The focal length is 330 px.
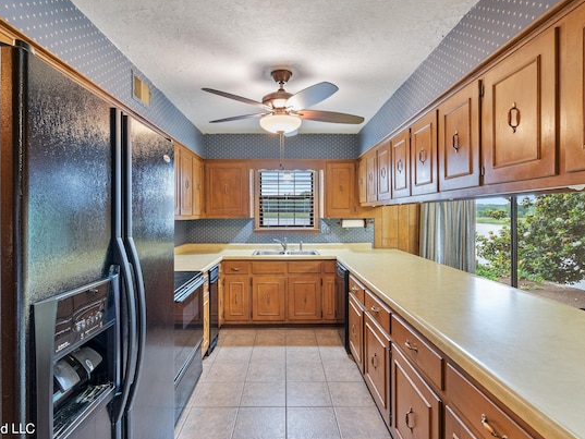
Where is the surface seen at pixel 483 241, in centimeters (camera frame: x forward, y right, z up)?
(462, 266, -30)

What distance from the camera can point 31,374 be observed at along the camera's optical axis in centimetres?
75

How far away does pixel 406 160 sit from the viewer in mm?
2775

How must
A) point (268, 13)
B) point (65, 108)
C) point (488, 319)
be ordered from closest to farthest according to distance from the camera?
point (65, 108), point (488, 319), point (268, 13)

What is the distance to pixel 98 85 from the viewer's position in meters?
1.96

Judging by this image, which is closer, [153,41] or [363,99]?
[153,41]

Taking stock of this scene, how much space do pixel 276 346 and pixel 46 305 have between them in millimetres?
3027

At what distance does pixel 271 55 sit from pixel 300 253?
8.97 ft

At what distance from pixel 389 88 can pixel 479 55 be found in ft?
4.29

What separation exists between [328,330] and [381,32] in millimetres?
3212

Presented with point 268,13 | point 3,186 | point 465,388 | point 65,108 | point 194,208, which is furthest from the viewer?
point 194,208

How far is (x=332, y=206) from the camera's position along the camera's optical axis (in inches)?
180

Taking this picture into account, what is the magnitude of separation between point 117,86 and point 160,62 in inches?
16.0

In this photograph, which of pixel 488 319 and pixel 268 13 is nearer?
pixel 488 319

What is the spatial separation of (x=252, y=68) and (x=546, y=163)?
2.04 metres

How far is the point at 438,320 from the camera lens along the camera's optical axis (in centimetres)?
150

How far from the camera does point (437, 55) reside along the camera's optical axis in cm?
225

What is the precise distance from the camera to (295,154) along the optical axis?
15.2 ft

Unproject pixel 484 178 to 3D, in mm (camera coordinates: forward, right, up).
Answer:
(1696, 983, 213)

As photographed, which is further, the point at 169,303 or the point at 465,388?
the point at 169,303

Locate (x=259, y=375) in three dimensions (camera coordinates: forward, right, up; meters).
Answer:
(2.91, -0.29, -1.38)

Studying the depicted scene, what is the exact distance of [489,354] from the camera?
1141 mm

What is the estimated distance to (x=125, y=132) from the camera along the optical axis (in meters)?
1.17
